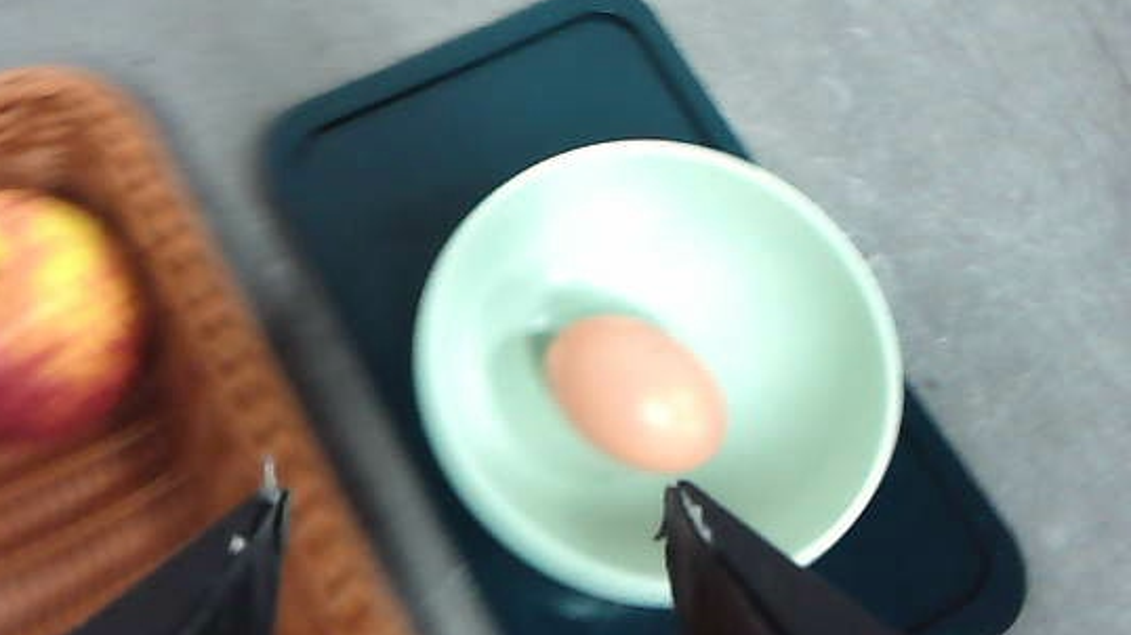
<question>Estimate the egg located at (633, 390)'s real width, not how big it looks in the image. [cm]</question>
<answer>6.2 cm, roughly.</answer>
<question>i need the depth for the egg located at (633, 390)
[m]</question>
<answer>Its depth is about 0.299 m.</answer>
